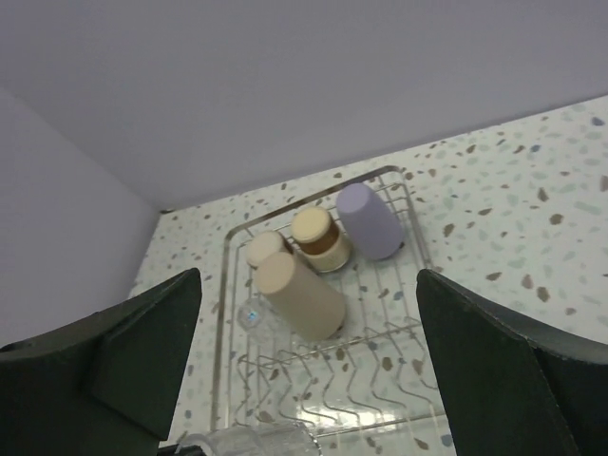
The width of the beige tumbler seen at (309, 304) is 0.069 m.
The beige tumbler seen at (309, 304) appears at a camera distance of 0.482 m.
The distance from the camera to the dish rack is 0.500 m.
